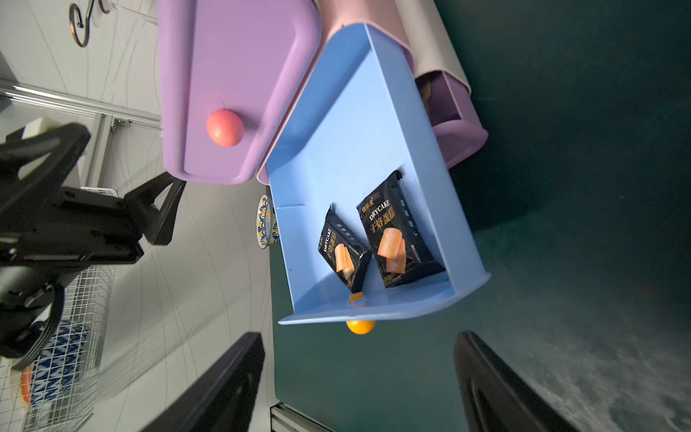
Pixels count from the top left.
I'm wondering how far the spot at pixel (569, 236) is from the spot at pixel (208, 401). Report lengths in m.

Between the spot at pixel (208, 401) and the spot at pixel (569, 236), the distance is 0.217m.

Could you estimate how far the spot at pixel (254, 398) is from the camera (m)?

The spot at pixel (254, 398) is at a depth of 0.088m.

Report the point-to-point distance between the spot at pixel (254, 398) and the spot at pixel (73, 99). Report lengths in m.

Between the spot at pixel (254, 398) and the spot at pixel (73, 99), the distance is 0.885m.

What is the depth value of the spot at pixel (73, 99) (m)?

The spot at pixel (73, 99) has a depth from the camera of 0.598m.

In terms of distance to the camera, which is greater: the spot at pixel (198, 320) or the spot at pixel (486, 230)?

Checking the spot at pixel (198, 320) against the spot at pixel (486, 230), the farther from the camera turns out to be the spot at pixel (198, 320).

